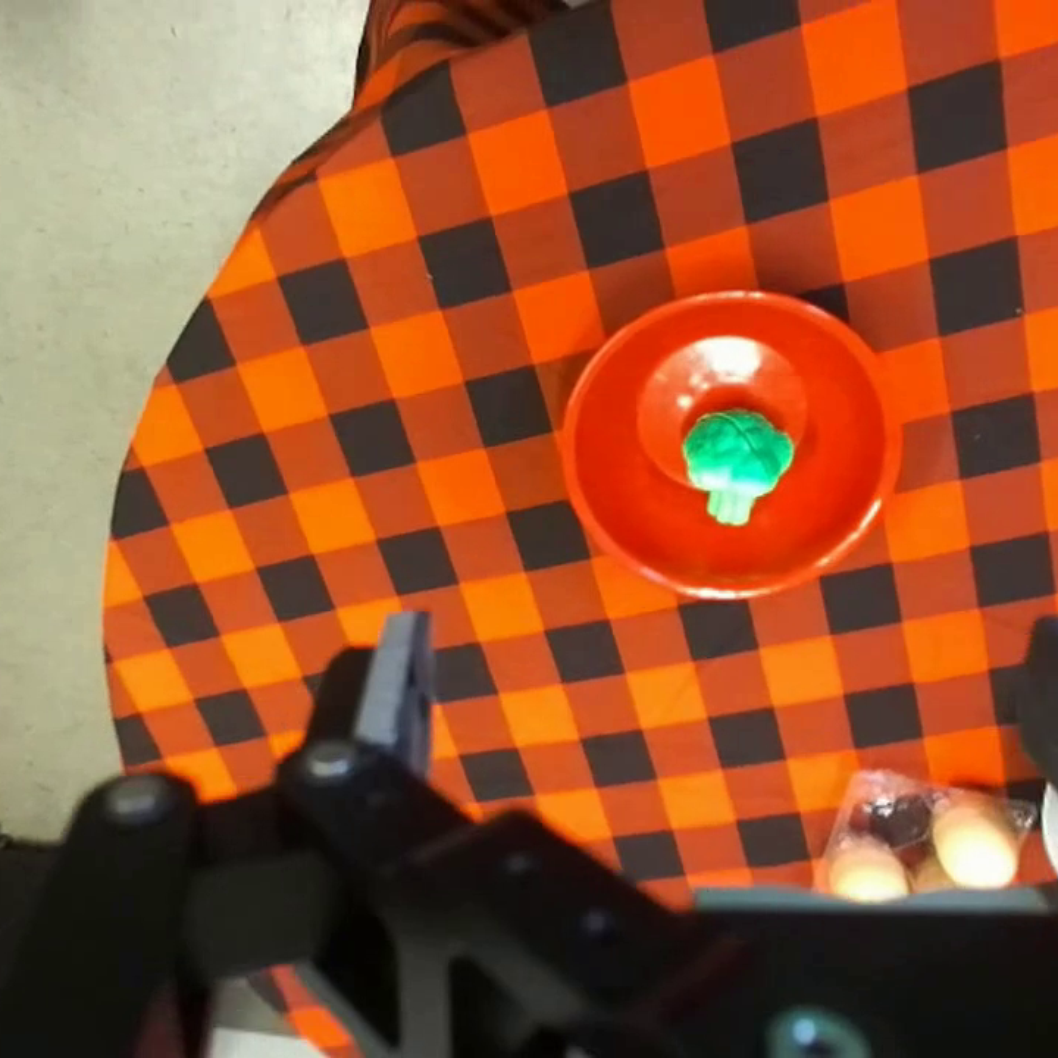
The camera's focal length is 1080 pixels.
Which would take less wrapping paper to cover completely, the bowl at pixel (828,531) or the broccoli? the broccoli
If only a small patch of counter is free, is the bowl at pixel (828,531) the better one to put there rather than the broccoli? no
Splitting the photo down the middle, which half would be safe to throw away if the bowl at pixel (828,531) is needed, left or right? left
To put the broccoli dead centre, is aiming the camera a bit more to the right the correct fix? yes
